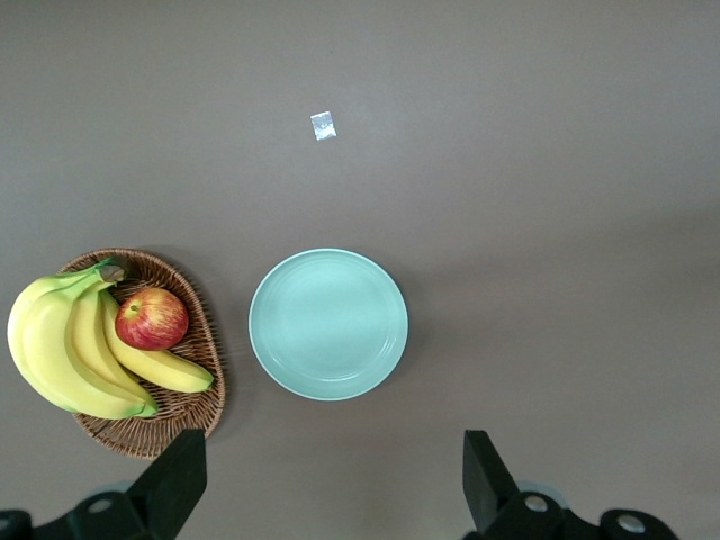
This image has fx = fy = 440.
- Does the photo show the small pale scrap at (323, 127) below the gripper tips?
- No.
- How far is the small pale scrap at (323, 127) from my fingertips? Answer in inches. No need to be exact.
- Distance is 17 inches.
